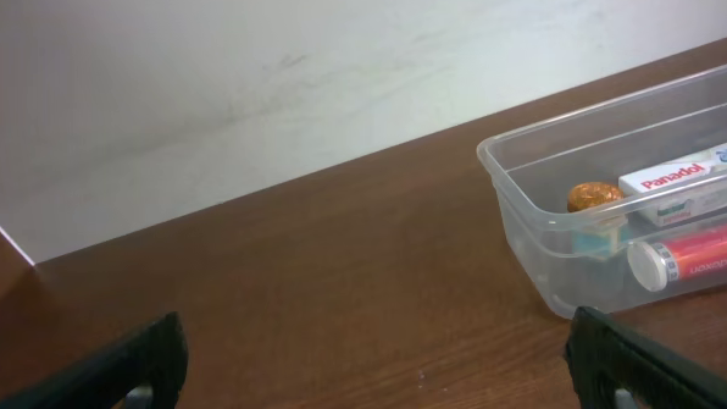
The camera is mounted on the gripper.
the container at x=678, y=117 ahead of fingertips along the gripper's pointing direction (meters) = 0.27
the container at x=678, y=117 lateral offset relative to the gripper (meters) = right by 0.26
